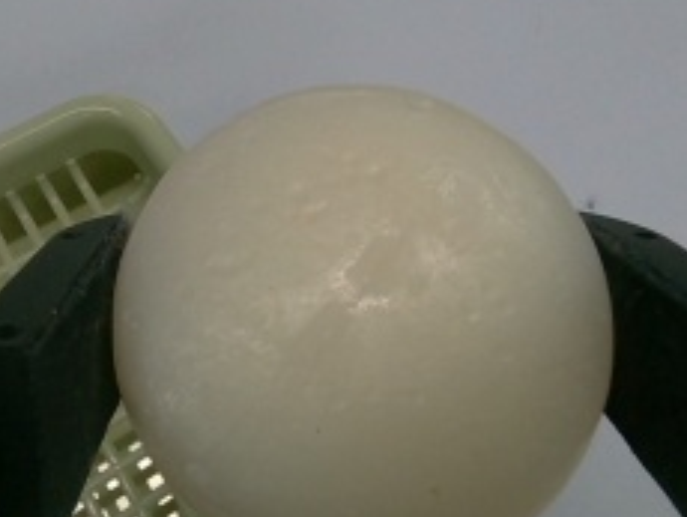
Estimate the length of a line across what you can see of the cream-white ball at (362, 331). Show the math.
Actual span ≈ 6.2 cm
Edge pixels: (114, 331), (610, 331)
Apparent span = 610 - 114 = 496 px
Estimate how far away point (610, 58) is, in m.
0.22
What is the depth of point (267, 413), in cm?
7.0
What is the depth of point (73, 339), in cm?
7.4
